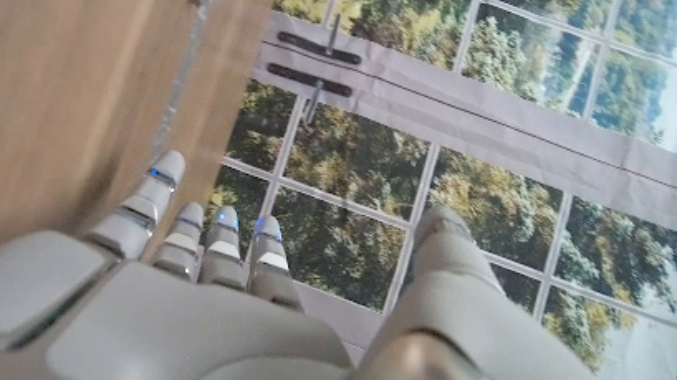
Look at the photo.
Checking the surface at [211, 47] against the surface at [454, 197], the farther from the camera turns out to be the surface at [454, 197].
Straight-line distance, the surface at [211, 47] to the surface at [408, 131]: 323 millimetres.
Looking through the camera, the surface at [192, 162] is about 350 millimetres away.
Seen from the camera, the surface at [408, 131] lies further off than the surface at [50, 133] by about 424 millimetres.
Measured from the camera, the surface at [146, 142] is 220 millimetres away.
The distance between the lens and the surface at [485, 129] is 572 millimetres.
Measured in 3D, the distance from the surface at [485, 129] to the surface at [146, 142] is 484 millimetres.
